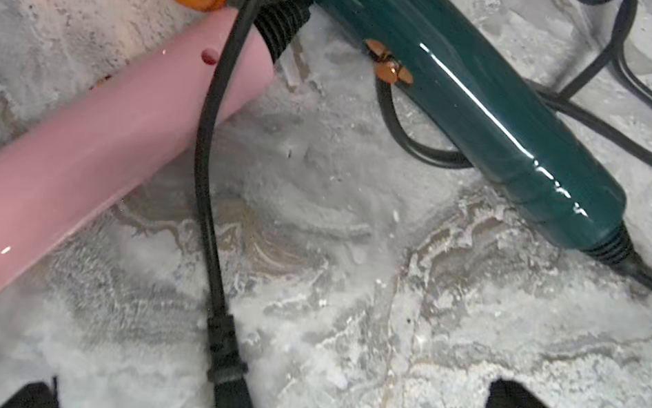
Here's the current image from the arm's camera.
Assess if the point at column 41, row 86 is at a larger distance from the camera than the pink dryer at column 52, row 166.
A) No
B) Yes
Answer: B
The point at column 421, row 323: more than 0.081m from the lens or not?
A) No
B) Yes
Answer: B
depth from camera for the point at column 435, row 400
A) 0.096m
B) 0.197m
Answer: B
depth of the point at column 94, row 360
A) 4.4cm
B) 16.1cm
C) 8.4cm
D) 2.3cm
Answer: B
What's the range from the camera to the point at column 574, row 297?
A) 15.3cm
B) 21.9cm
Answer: B
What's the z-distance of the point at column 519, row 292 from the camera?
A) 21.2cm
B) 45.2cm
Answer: A
